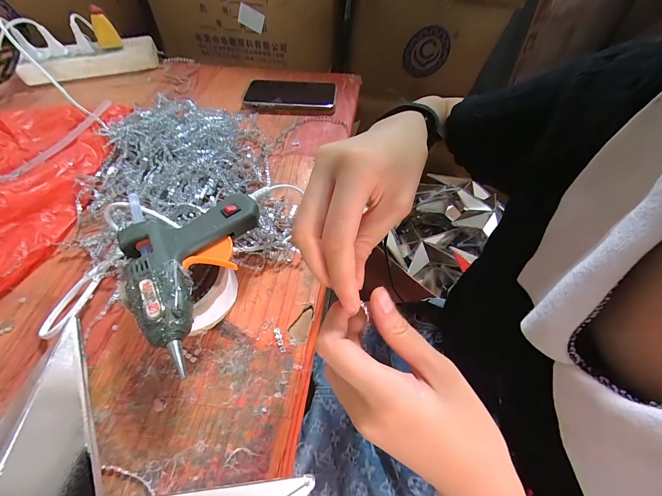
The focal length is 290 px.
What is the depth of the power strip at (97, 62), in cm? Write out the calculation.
Opposite edges: (17, 74), (157, 51)
True span ≈ 25.5 cm
Span in pixels = √((157 - 17)² + (74 - 51)²) = 142 px
Depth = focal length · true span / span in pixels = 290 · 25.5 / 142 = 52.1 cm
